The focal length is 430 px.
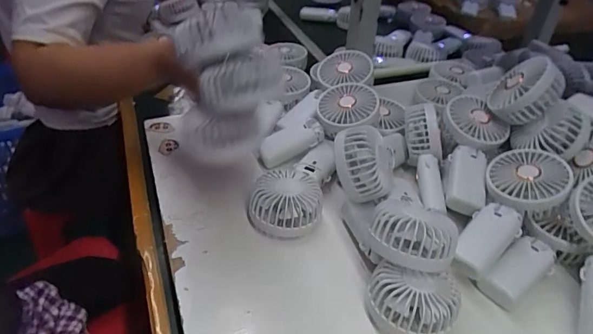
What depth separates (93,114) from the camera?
860mm

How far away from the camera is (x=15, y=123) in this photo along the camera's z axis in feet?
4.799

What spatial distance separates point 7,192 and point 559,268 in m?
1.566

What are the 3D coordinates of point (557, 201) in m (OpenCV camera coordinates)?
(0.289, 0.038, 0.474)

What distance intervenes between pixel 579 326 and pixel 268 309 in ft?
1.009

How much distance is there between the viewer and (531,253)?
18.79 inches

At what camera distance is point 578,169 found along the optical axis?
52.5cm

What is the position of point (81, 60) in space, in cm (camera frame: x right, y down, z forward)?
(-30.2, -15.0, 60.4)

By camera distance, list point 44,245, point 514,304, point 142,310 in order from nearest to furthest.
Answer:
point 514,304
point 142,310
point 44,245

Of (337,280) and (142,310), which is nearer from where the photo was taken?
(337,280)

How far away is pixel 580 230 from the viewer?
454mm

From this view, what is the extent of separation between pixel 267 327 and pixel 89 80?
44.2 cm

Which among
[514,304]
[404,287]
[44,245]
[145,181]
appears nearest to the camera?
[404,287]

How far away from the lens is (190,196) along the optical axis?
0.562 metres

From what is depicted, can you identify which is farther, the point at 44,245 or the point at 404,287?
the point at 44,245

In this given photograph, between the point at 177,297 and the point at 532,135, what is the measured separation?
47.4 cm

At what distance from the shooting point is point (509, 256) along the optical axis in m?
0.472

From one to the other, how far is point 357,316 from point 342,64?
40.4cm

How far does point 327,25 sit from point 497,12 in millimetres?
544

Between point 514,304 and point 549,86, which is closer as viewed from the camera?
point 514,304

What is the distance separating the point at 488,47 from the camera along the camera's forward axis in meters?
1.019

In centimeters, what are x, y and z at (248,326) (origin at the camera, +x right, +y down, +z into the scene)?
(-4.7, 15.5, 41.8)

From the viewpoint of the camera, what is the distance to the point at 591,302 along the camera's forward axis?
0.422 metres
